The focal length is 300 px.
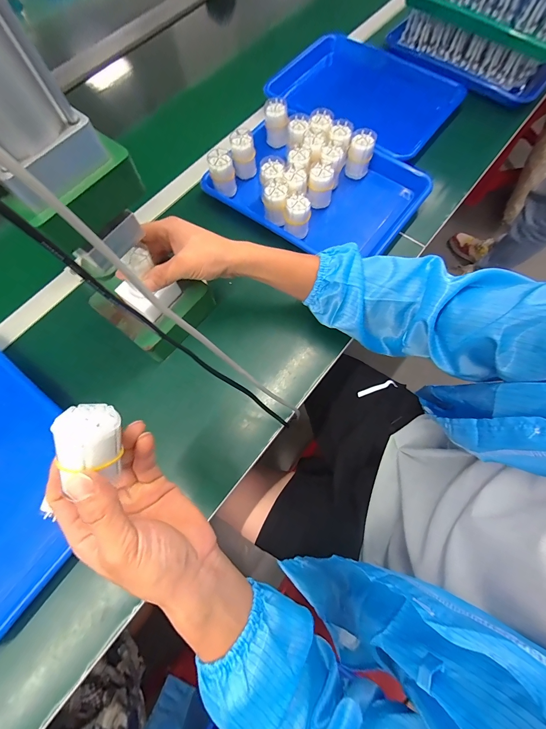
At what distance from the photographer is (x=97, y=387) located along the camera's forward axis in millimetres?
444

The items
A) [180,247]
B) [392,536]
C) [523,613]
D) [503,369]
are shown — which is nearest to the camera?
[523,613]

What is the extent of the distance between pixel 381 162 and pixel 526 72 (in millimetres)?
409

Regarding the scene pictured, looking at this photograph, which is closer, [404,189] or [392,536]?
[392,536]

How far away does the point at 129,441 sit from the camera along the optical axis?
22.8 centimetres

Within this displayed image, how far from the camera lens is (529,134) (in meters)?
1.379

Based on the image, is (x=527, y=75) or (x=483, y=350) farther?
(x=527, y=75)

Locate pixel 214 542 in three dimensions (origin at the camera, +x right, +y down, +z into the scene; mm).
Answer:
(-49, 149, 248)

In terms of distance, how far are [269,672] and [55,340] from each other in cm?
48.8

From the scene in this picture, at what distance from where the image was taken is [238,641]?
0.235m

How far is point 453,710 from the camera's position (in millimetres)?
193

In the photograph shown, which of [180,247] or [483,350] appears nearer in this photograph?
[483,350]

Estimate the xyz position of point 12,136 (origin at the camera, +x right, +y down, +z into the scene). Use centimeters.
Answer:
(-16.5, -14.4, 18.7)

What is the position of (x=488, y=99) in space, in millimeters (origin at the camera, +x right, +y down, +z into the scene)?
(436, -537, 599)

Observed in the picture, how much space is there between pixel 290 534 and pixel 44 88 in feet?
1.961

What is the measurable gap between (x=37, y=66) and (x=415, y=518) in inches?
21.58

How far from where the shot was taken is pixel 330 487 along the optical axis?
0.550 m

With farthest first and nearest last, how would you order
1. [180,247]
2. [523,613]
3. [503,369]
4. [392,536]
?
[392,536]
[180,247]
[503,369]
[523,613]

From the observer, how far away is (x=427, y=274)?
348 mm

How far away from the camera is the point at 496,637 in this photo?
179 millimetres

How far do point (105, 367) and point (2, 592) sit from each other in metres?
0.295

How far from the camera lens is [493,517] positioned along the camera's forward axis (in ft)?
0.847

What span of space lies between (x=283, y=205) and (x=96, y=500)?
0.434 metres
